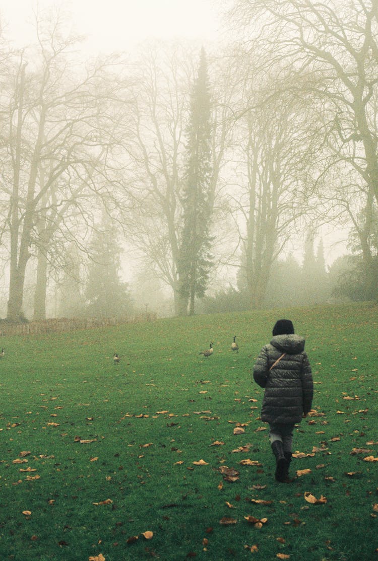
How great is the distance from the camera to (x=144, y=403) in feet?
37.4

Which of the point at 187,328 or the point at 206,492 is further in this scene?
the point at 187,328

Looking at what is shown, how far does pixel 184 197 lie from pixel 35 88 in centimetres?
1572

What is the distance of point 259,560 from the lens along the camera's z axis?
4.38 meters

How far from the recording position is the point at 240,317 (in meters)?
29.8

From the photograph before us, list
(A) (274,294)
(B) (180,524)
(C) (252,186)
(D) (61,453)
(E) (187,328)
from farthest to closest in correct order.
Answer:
(A) (274,294)
(C) (252,186)
(E) (187,328)
(D) (61,453)
(B) (180,524)

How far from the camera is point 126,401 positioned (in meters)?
11.8

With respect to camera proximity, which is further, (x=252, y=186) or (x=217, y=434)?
(x=252, y=186)

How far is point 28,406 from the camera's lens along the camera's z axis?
11.9 m

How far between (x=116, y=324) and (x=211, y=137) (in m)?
18.2

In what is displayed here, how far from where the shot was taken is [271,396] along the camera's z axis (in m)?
6.10

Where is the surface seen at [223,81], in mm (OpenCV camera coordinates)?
(1553, -9076, 22250)

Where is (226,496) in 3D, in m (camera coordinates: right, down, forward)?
(0.43, 2.54, 5.72)

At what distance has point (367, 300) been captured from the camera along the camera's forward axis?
31250 millimetres

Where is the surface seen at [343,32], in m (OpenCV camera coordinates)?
(6.74, -10.83, 21.27)

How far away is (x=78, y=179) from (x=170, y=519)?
35248 millimetres

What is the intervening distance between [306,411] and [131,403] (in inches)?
242

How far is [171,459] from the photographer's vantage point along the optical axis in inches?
287

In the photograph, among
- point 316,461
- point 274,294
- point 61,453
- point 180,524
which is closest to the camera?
point 180,524

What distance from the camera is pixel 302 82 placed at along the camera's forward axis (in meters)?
20.9

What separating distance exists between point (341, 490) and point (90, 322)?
89.0 feet

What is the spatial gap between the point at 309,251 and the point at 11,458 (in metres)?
57.9

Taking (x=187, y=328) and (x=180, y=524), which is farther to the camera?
(x=187, y=328)
